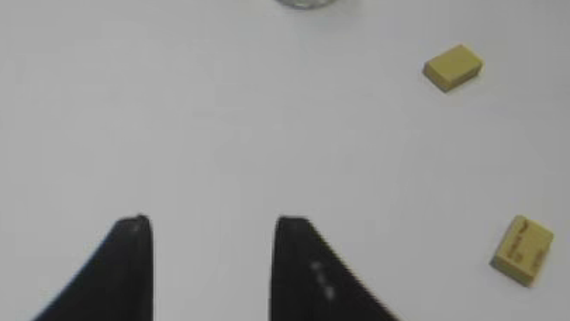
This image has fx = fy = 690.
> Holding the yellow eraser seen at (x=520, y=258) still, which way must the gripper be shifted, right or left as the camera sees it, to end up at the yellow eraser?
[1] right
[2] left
1
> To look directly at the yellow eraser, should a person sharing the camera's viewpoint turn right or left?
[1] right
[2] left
1
